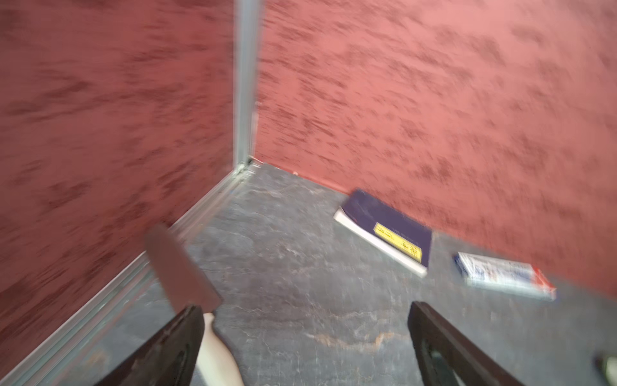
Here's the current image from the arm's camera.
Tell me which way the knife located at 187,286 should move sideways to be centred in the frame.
right
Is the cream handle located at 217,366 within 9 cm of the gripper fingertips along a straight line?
no
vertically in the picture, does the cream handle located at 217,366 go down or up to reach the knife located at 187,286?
up
